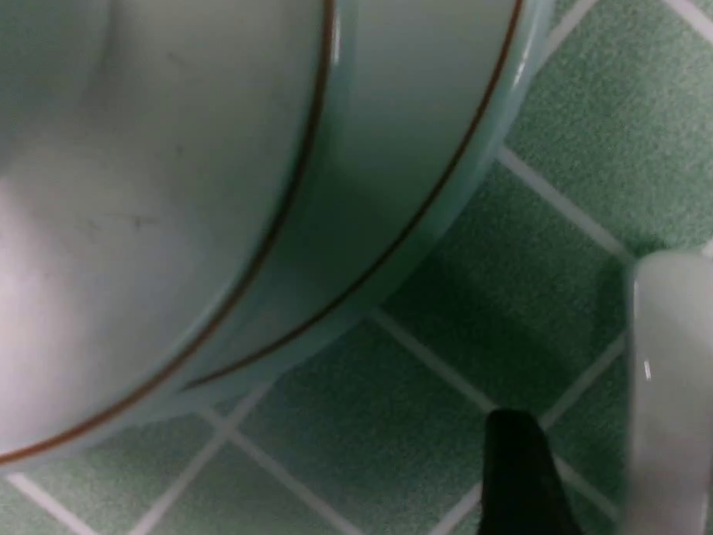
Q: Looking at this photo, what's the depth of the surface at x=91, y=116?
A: 135mm
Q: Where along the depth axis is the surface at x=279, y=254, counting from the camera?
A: 93mm
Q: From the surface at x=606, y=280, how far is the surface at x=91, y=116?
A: 103mm
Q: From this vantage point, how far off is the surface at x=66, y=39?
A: 133mm
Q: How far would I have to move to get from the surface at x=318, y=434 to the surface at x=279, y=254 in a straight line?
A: 66mm
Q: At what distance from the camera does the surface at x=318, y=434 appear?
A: 148mm
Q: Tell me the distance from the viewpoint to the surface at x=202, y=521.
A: 155mm
